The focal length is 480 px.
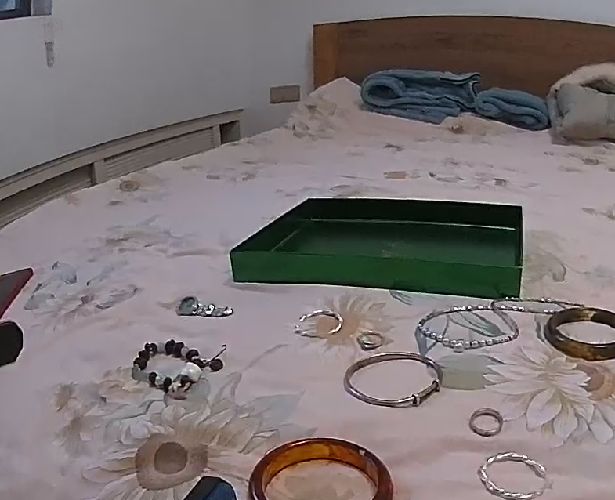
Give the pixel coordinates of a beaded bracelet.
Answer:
(174, 365)

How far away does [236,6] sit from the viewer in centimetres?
226.3

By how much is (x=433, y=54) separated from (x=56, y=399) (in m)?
1.94

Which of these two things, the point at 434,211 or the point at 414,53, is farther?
the point at 414,53

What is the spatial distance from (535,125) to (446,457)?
154.4 cm

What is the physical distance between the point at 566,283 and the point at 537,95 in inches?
63.30

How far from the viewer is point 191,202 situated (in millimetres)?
924

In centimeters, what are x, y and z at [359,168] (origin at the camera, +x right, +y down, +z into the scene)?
(11.0, -18.3, 108.2)

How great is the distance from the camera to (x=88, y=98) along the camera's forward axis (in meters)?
1.61

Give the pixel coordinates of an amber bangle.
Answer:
(320,493)

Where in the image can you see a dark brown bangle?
(591, 334)

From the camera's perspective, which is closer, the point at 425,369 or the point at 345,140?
the point at 425,369

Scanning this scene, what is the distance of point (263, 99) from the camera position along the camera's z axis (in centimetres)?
240.0

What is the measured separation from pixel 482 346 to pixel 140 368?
282 millimetres

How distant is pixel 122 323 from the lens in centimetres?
47.8

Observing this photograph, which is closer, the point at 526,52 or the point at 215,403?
the point at 215,403

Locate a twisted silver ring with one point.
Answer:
(512, 477)

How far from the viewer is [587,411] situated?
0.25 metres

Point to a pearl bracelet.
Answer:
(468, 328)

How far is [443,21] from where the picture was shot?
1.84 metres

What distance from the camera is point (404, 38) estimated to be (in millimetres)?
1941

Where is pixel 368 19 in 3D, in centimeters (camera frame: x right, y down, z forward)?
(20.6, -104.5, 200.5)

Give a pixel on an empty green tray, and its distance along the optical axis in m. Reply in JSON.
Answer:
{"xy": [378, 269], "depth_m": 0.452}
